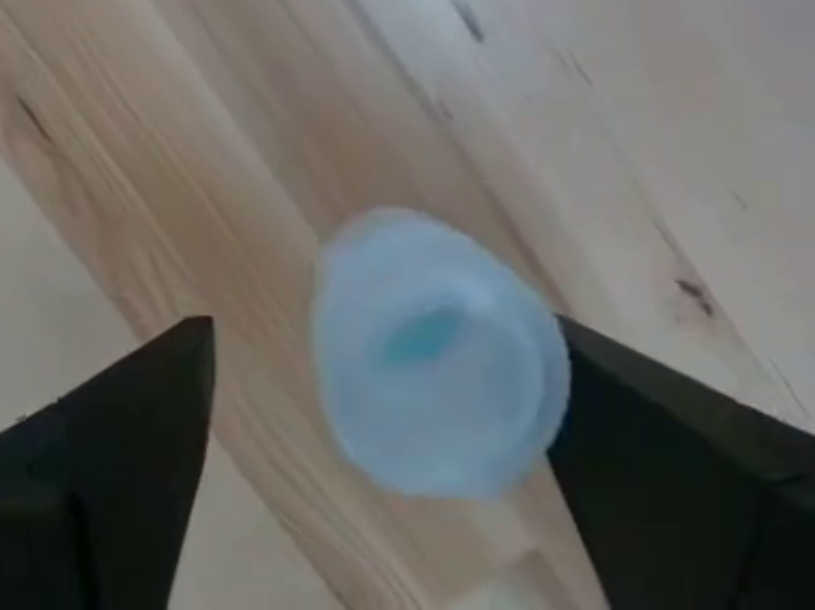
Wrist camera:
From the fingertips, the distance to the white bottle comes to two centimetres.
